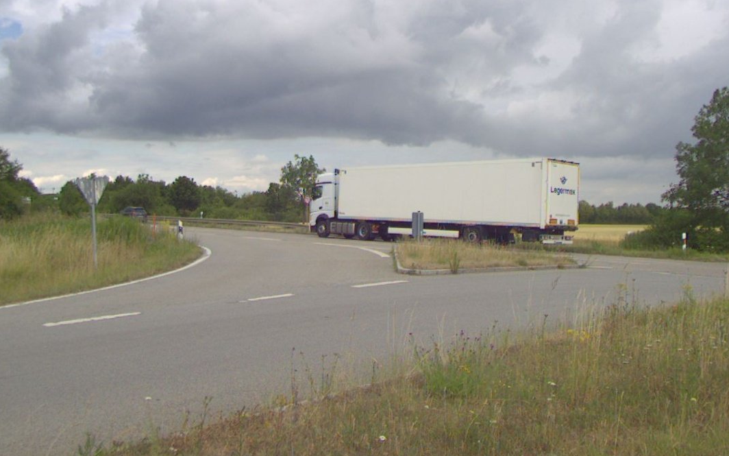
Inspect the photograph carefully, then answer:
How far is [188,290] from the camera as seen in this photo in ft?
38.3

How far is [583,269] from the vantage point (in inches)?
634

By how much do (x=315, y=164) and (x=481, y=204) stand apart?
2941 cm

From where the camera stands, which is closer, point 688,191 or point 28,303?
point 28,303

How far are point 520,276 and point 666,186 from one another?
26421 millimetres

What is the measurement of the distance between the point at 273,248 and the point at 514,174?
13.1m

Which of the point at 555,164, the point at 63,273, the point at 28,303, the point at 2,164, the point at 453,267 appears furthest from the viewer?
the point at 2,164

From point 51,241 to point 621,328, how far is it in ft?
48.4

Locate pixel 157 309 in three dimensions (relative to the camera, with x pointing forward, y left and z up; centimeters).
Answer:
(968, 303, -114)

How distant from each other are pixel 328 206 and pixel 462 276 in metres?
25.9

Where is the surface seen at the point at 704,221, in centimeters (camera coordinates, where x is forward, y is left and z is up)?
(3588, -1718, 34)

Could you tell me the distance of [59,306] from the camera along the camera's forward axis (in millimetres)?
9853

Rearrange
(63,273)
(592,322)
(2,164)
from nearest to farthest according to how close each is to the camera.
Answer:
(592,322)
(63,273)
(2,164)

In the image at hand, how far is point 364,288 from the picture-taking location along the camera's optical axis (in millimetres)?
12145

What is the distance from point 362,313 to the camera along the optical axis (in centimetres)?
934

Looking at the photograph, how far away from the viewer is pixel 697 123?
114 feet

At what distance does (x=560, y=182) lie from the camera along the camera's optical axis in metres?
29.0

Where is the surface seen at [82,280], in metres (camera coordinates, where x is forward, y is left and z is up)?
(13.32, 5.72, -1.01)

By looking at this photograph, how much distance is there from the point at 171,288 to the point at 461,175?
22.4 metres

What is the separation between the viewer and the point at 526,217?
29936mm

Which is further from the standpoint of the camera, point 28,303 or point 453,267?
point 453,267

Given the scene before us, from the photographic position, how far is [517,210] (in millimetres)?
30180

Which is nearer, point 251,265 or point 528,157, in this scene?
point 251,265
